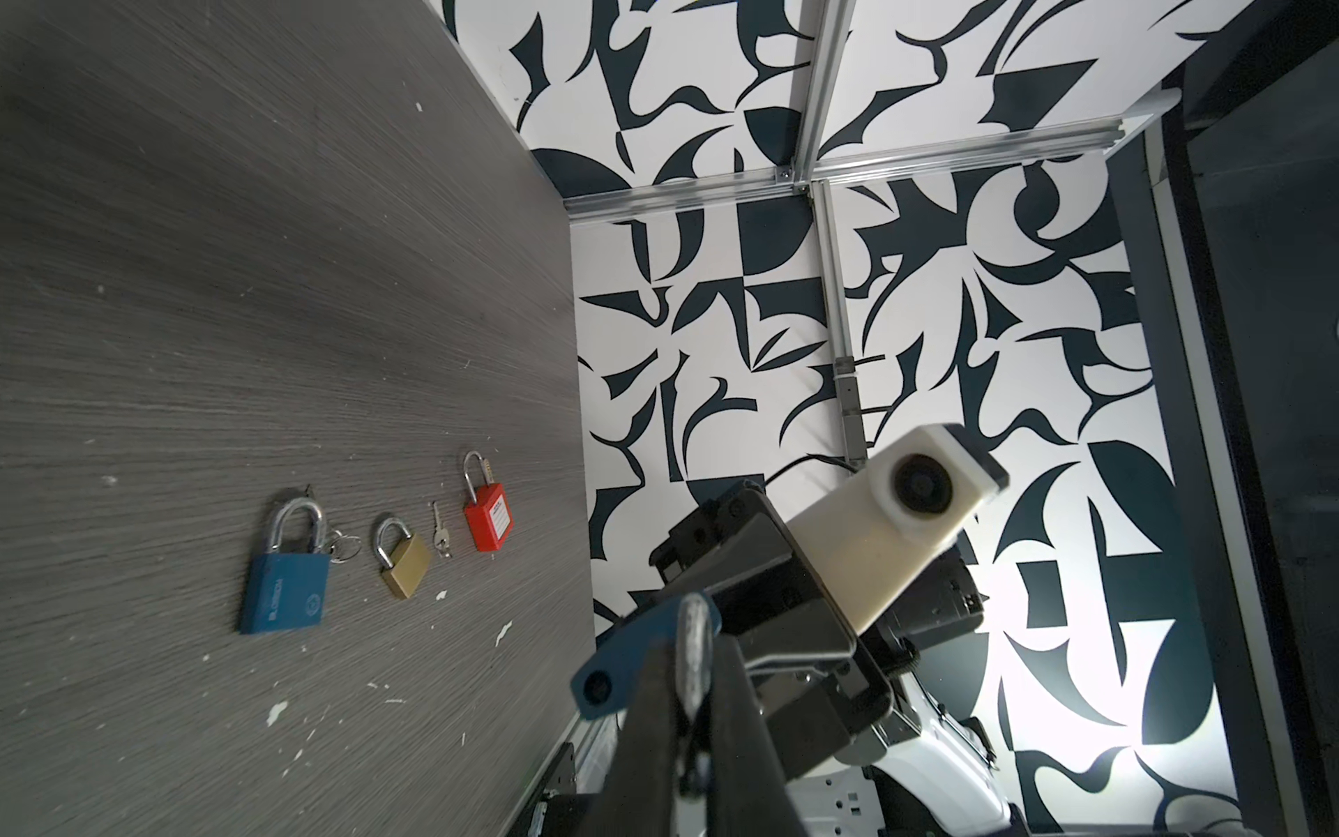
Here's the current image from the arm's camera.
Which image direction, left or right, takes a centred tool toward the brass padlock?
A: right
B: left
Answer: B: left
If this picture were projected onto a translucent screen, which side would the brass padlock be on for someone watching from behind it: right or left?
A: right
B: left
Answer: A: right
